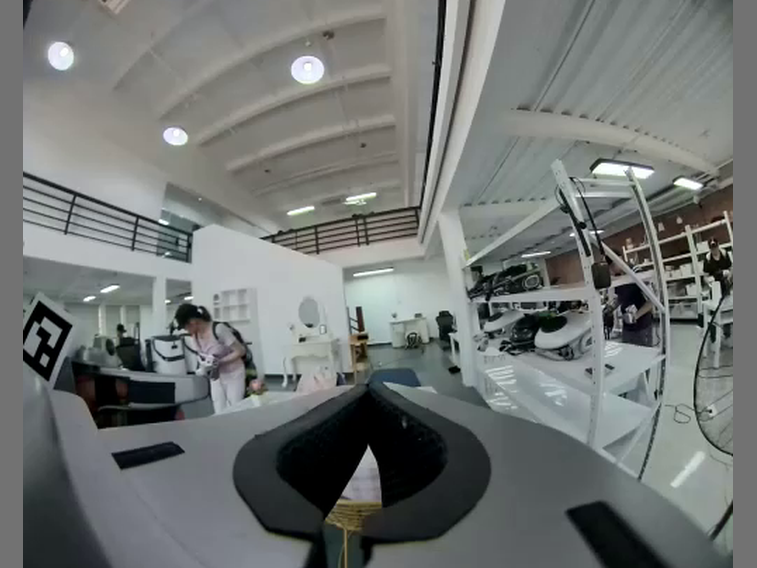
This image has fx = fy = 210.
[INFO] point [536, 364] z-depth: 1.12 m.
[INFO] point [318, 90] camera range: 3.87 m.
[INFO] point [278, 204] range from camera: 7.60 m.
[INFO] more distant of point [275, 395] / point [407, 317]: Point [407, 317].
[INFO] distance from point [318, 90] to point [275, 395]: 6.01 m.
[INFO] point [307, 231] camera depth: 5.62 m.
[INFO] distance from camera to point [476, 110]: 1.11 m.
